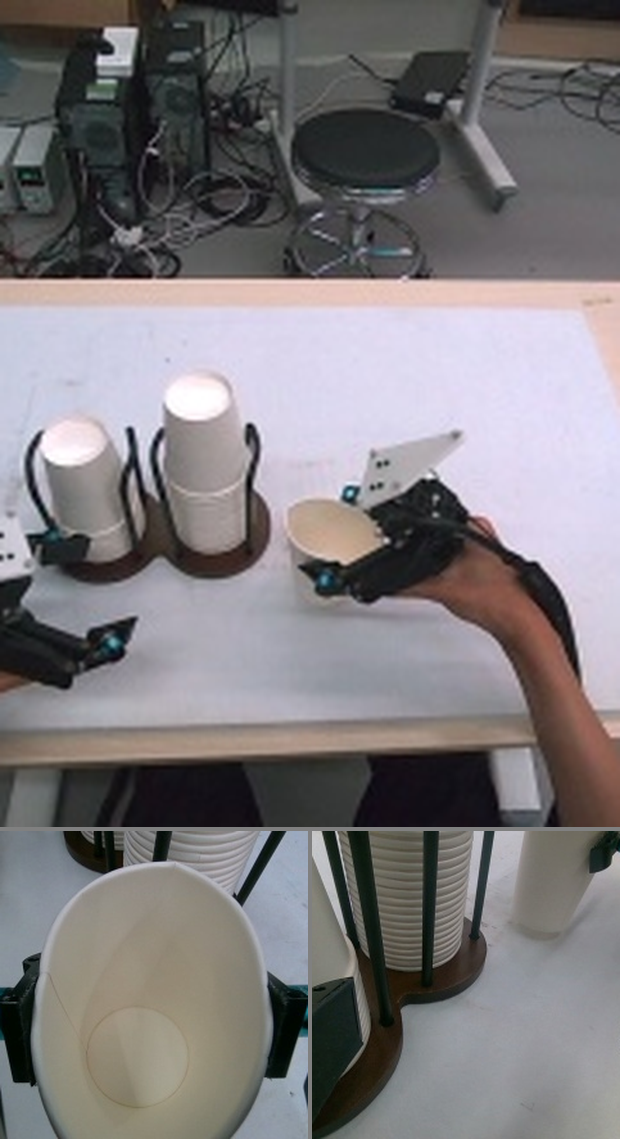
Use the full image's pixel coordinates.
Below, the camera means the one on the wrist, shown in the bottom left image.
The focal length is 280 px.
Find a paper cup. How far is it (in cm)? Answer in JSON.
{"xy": [148, 1017], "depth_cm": 13.6}
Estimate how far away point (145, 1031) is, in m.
0.134
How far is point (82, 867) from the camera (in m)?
0.246
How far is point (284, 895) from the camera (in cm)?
22.7
